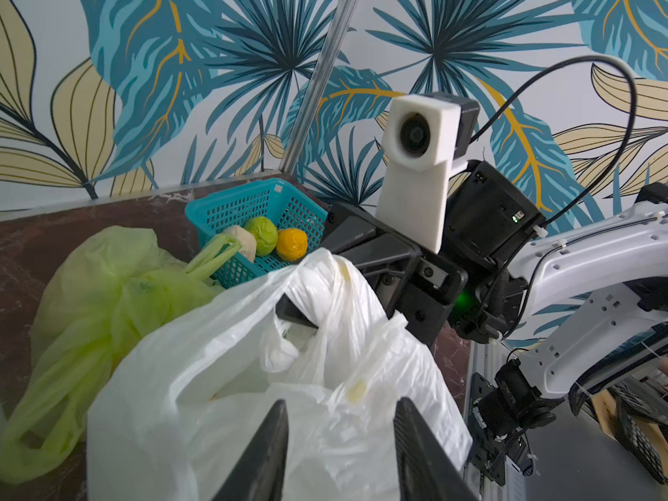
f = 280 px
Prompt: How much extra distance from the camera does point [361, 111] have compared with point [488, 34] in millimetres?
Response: approx. 184 mm

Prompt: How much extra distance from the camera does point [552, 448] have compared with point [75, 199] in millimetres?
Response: approx. 78 mm

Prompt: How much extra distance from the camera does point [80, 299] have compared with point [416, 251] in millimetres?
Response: approx. 94 mm

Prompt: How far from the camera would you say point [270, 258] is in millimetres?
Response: approx. 575 mm

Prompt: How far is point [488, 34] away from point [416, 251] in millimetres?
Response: approx. 691 mm

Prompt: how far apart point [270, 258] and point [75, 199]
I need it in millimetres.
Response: approx. 335 mm

